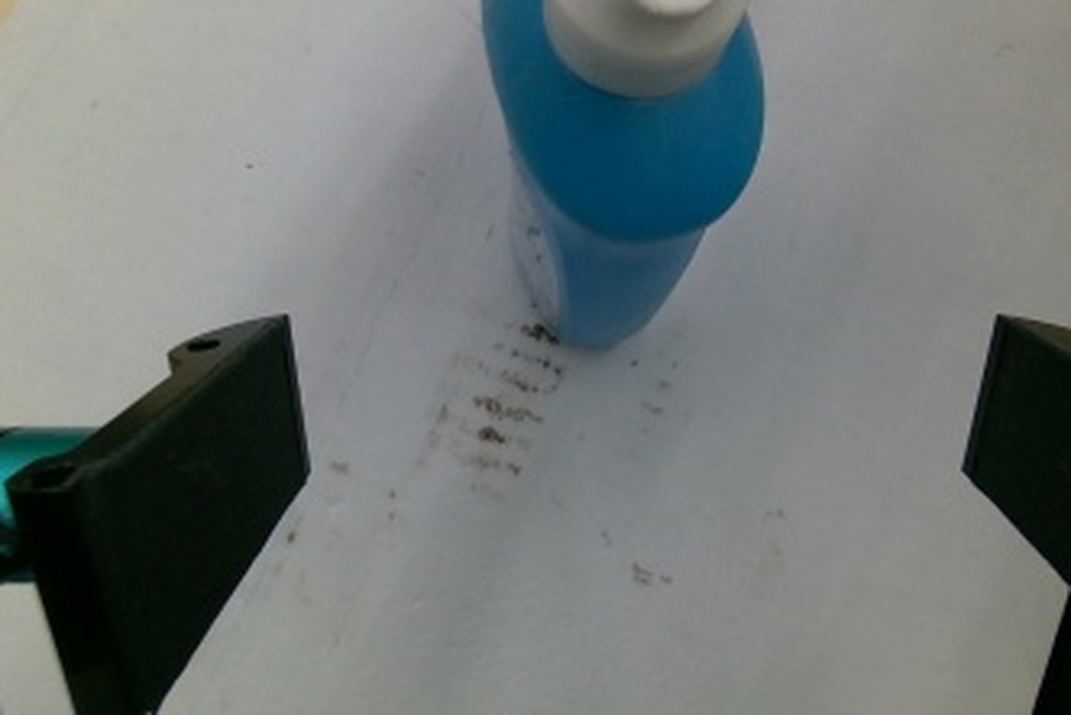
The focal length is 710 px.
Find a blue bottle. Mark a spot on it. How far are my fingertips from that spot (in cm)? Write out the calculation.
Where the fingertips would meet: at (633, 373), depth ≈ 11.4 cm
Blue bottle: at (622, 56), depth ≈ 10.6 cm
Forward = object depth - fingertip depth = 10.6 - 11.4 = -0.8 cm
Right of the fingertips ≈ -0.2 cm
Down from the fingertips ≈ -4.8 cm
Straight-line distance = sqrt(forward^2 + right^2 + down^2) = sqrt((-0.8)^2 + (-0.2)^2 + (-4.8)^2) = 4.9 cm
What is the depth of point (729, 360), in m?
0.289
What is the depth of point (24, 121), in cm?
28.9
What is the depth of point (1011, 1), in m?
0.320
